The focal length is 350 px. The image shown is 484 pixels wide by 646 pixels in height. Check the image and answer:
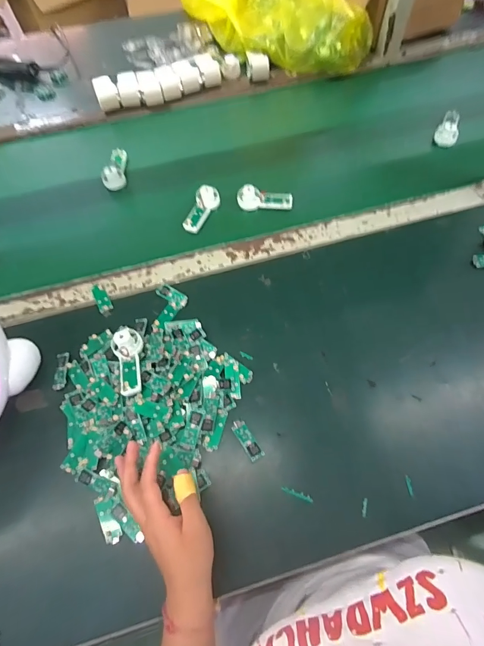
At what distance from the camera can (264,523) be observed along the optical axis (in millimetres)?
402

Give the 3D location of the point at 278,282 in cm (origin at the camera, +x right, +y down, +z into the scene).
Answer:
(5.6, -6.2, 54.6)

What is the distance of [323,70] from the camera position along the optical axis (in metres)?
0.823

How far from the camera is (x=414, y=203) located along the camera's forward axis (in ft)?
2.017

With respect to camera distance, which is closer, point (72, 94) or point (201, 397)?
point (201, 397)

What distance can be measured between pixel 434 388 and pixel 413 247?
0.235 metres

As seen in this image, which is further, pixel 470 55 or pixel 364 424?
pixel 470 55

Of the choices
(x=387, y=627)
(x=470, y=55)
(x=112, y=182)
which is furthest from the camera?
(x=470, y=55)

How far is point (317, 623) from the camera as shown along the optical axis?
9.83 inches

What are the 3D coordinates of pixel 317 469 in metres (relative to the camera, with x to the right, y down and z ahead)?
(0.091, 0.177, 0.427)

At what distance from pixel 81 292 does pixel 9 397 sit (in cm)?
17.7

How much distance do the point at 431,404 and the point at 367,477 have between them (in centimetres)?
12.6

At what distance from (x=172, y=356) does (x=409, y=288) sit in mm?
359

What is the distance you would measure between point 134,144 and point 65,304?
44.1cm

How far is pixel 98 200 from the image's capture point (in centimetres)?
65.8

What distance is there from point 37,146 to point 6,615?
822mm

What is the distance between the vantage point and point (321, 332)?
503 millimetres

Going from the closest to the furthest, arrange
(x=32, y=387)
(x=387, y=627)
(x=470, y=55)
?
(x=387, y=627)
(x=32, y=387)
(x=470, y=55)

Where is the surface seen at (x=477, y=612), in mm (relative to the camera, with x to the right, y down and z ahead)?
(137, 168, 206)

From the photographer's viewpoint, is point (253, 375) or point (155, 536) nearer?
point (155, 536)

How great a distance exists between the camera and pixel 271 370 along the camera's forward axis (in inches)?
19.00

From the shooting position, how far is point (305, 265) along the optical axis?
1.837ft

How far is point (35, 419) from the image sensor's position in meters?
0.464
